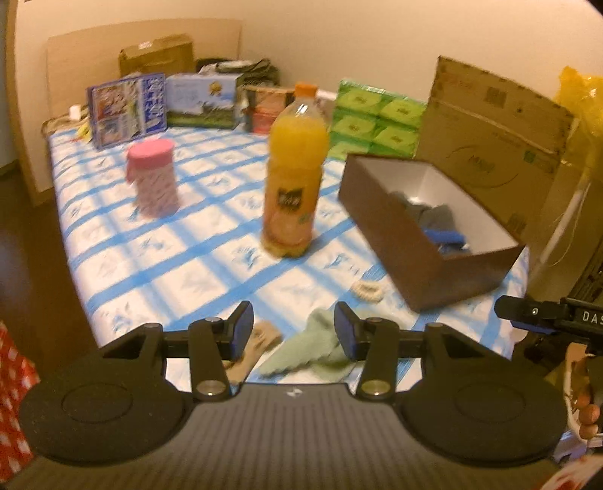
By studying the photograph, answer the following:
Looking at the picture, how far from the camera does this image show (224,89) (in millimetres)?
870

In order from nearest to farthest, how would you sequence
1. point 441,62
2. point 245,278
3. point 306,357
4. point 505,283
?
1. point 306,357
2. point 245,278
3. point 505,283
4. point 441,62

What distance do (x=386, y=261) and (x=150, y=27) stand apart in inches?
70.00

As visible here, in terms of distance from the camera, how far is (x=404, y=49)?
41.43 inches

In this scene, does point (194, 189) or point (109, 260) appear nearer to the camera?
point (109, 260)

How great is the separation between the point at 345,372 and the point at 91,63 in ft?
5.786

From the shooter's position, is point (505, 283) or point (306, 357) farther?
point (505, 283)

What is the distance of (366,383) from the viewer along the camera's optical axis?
62 millimetres

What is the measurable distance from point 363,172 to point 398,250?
17.4cm

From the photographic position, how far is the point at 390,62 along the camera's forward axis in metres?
1.130

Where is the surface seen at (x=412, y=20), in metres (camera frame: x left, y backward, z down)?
(-0.564, -0.942, -1.031)

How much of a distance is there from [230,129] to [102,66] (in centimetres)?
100.8

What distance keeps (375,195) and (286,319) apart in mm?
269

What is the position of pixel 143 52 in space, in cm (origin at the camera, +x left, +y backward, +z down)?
(80.9, -109.8, -100.0)

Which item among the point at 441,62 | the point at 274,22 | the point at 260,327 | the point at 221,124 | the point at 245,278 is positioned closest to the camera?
the point at 260,327

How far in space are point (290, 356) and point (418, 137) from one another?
685 millimetres

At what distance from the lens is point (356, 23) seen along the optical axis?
1.124m

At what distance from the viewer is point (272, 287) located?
0.412 metres

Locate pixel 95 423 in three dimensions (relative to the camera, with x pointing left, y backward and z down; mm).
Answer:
(42, -38, 39)

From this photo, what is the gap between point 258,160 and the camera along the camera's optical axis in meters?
0.769

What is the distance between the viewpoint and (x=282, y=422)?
0.049 m

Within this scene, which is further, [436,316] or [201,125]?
[201,125]

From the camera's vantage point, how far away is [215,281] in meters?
0.404
